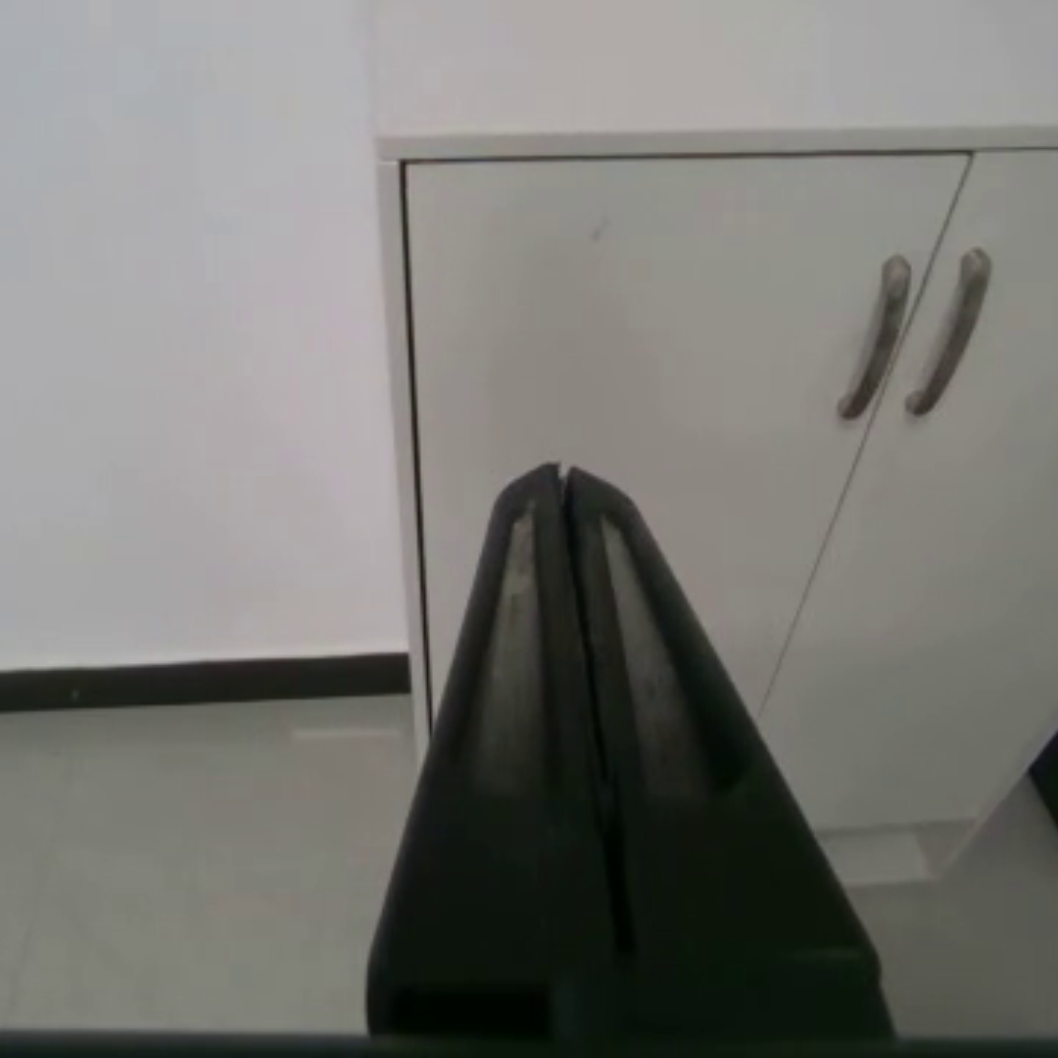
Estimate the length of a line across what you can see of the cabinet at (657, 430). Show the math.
Real span ≈ 23.4 cm
Opposite edges: (403, 427), (864, 433)
Apparent span = √((864 − 403)² + (433 − 427)²) = 461 px
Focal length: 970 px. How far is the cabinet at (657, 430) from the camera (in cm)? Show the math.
Depth = focal length × real span ÷ apparent span = 970 × 23.4 ÷ 461 = 49.2 cm
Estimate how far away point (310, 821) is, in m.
0.946
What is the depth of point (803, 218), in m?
0.400
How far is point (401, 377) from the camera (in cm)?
42.7
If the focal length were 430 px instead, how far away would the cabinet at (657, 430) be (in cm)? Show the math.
Depth = focal length × real span ÷ apparent span = 430 × 23.4 ÷ 461 = 21.8 cm
